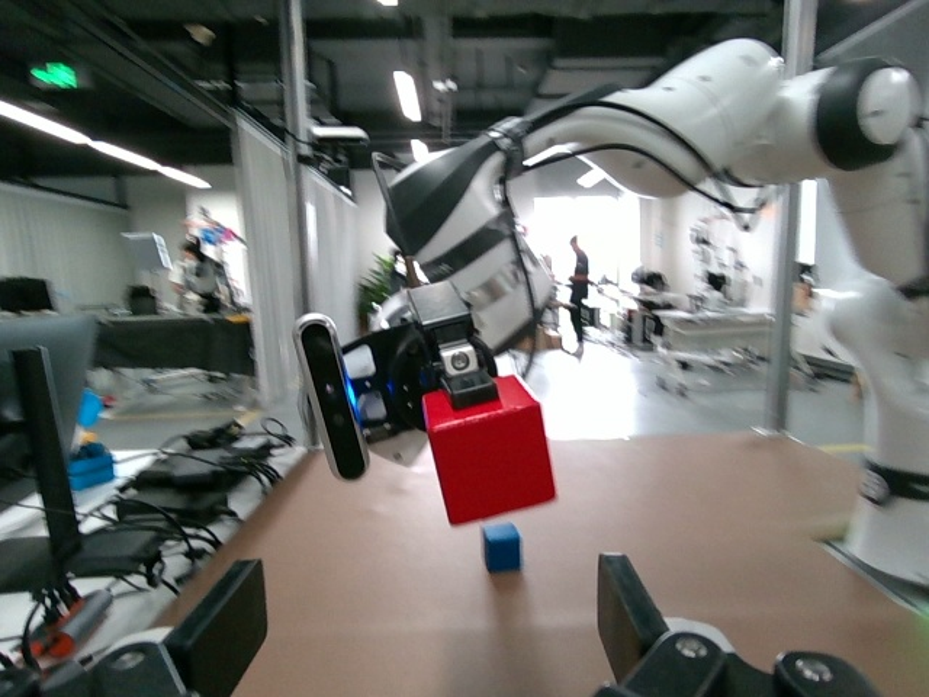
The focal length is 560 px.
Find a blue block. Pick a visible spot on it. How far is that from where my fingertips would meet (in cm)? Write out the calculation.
Where the fingertips would meet: at (433, 567), depth ~ 16.4 cm
Blue block: at (501, 546), depth ~ 80.3 cm
Forward = object depth - fingertip depth = 80.3 - 16.4 = 63.9 cm
Right of the fingertips ~ 5.7 cm
Down from the fingertips ~ 21.2 cm
Straight-line distance = sqrt(forward**2 + right**2 + down**2) = sqrt(63.9**2 + 5.7**2 + 21.2**2) = 67.6 cm
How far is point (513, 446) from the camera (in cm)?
29.9
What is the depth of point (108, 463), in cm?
127.2
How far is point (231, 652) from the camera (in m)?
0.129
